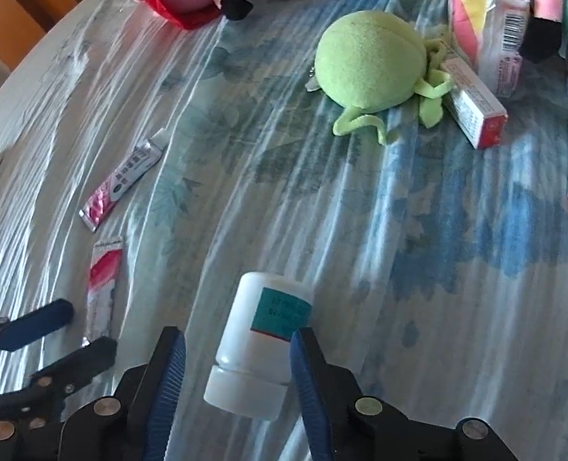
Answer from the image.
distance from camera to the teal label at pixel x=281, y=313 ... 14.0 centimetres.
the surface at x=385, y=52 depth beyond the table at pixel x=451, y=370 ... 3.6 centimetres.
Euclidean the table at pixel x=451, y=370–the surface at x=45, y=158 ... 38.1 centimetres.
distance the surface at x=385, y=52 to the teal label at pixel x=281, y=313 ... 14.0 centimetres.
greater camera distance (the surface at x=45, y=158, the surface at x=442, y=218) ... The surface at x=45, y=158.
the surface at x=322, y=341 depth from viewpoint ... 15.5 centimetres.
